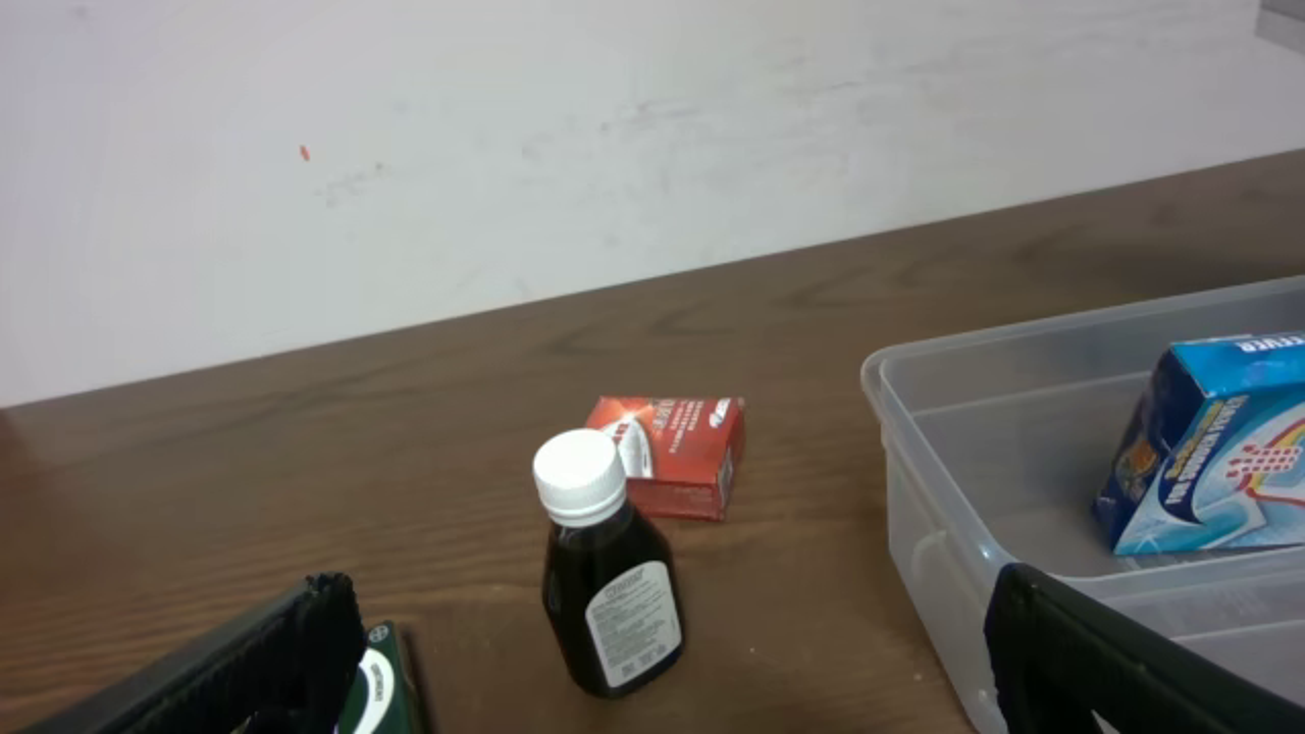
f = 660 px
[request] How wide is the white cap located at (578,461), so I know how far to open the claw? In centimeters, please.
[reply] 2.9 cm
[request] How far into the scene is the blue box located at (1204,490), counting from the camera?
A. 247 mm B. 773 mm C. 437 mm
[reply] A
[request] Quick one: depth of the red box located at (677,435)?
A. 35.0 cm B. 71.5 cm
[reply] A
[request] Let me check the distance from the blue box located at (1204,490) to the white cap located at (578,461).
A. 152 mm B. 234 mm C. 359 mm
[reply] B
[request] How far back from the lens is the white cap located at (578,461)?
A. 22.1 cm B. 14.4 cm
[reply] A
